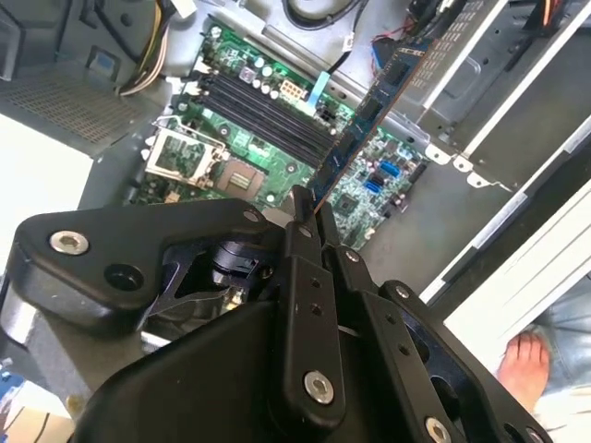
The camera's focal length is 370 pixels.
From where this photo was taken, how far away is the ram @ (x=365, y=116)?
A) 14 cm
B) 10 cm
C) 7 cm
A) 14 cm
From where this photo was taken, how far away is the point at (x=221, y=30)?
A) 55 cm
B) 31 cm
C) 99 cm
B) 31 cm
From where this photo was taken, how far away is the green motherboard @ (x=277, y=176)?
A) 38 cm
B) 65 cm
A) 38 cm
